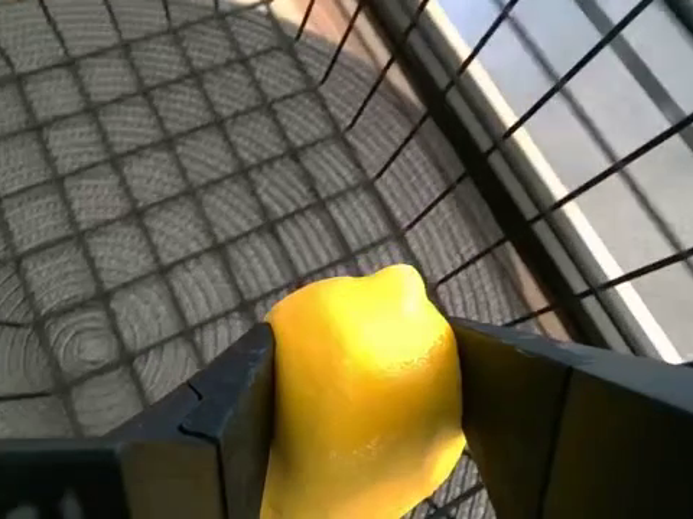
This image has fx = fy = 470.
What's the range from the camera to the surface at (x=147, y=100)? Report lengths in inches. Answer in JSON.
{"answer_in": 8.5}

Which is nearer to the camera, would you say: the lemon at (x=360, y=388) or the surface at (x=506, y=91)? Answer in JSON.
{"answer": "lemon at (x=360, y=388)"}

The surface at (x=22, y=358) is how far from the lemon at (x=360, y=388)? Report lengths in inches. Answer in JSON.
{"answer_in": 6.2}

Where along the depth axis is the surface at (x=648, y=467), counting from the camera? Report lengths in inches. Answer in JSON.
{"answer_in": 1.9}

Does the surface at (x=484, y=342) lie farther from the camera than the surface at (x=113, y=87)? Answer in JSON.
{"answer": false}

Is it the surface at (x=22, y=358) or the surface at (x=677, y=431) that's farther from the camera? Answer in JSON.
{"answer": "surface at (x=22, y=358)"}

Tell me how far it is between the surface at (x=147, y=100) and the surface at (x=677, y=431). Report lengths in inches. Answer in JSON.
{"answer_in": 9.1}

